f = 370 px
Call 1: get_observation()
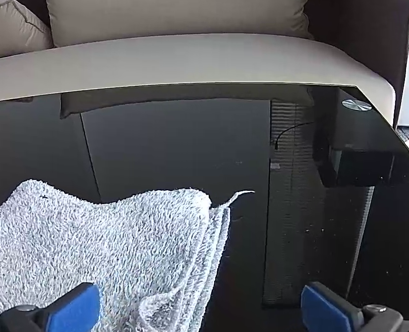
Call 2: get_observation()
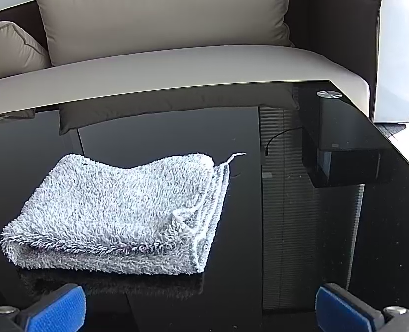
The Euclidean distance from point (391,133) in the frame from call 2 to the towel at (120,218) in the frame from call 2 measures 157 cm.
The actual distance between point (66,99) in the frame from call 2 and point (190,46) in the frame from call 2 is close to 62 cm.
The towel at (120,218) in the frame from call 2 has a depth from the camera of 25 cm.
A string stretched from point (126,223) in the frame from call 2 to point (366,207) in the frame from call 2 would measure 18 cm.
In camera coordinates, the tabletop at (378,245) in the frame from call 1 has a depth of 22 cm.
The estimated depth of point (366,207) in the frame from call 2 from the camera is 27 cm.
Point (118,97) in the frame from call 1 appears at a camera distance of 49 cm.
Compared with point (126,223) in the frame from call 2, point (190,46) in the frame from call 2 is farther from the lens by 102 cm.
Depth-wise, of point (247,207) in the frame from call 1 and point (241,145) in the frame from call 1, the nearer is point (247,207) in the frame from call 1.
